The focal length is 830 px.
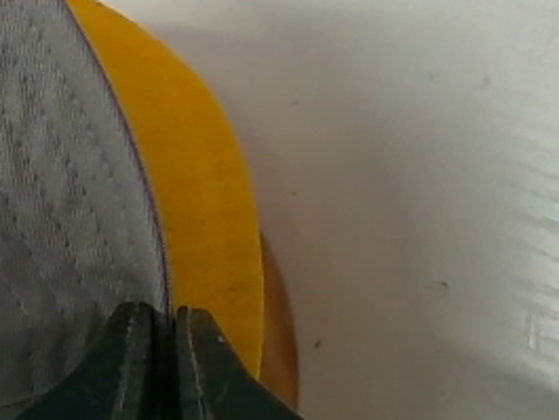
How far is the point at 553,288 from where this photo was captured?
202mm

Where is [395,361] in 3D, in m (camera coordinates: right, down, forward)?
(0.029, 0.039, 0.221)

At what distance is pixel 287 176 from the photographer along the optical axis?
250mm

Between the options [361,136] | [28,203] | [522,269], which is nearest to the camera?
[28,203]

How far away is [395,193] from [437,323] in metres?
0.037

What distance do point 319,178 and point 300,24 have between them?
50 mm

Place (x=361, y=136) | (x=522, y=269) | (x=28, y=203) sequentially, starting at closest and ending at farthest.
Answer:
(x=28, y=203) → (x=522, y=269) → (x=361, y=136)

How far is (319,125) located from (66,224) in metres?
0.121

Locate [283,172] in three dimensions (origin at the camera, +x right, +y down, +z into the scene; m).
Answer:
(0.001, -0.011, 0.252)

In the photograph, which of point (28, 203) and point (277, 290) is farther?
point (277, 290)

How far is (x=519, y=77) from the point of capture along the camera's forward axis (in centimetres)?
21.5

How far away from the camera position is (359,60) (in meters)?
0.243

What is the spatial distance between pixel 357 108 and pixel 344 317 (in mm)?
59

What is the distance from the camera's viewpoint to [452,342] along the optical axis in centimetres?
21.4

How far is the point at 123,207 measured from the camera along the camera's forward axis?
5.48 inches

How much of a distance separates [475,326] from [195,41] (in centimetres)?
13.4

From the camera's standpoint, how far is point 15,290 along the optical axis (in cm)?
13.5

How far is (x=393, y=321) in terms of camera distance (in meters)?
0.223

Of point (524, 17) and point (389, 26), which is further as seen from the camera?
point (389, 26)

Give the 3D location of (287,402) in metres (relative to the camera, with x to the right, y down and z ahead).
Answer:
(0.002, 0.053, 0.231)

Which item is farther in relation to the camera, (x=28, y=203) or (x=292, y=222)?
(x=292, y=222)

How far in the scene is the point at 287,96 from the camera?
10.05 inches

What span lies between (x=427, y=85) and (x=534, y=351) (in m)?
0.074
